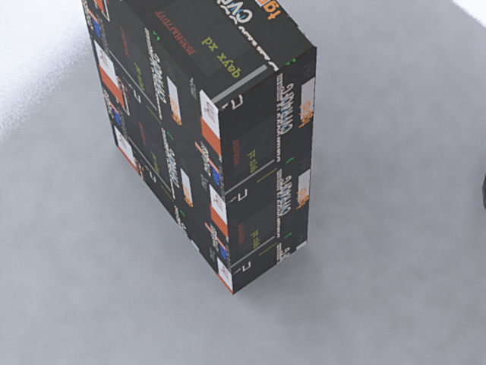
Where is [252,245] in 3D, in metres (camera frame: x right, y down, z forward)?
(0.004, 0.024, 0.563)

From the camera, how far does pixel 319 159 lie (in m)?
0.621

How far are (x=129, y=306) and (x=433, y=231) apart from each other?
130mm

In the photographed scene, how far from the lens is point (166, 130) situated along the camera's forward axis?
519 mm

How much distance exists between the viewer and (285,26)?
0.454 metres

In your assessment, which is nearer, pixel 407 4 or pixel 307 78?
pixel 307 78

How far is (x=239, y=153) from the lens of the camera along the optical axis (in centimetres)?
47.9

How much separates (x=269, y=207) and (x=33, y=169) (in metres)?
0.129

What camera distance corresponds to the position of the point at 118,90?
551 millimetres

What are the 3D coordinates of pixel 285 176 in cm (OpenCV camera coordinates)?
(1.5, -0.2, 52.4)

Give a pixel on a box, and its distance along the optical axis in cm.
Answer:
[214, 120], 45.1 cm

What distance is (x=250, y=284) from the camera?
0.599m

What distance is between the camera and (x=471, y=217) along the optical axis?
1.996ft

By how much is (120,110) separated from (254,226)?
0.240 ft

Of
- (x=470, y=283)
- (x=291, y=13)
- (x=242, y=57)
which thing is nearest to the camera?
(x=242, y=57)

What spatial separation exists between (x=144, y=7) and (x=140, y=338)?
0.178 meters

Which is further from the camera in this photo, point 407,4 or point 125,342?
point 407,4

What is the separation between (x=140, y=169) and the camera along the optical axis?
608 millimetres
